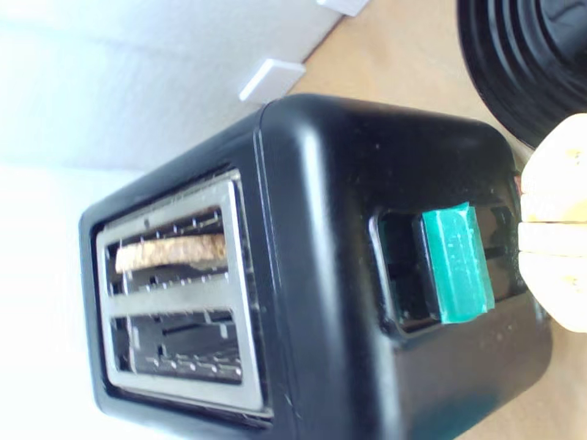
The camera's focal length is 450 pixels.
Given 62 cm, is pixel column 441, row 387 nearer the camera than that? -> Yes.
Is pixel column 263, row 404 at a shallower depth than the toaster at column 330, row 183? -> No.
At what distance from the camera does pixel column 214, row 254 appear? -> Pixel column 214, row 254 sits about 43.7 cm away.
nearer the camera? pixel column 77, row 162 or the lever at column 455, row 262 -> The lever at column 455, row 262 sits closer.
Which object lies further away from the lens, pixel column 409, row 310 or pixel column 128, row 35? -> Pixel column 128, row 35, it's more distant.
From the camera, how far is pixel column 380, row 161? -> Maybe 28.9 cm.
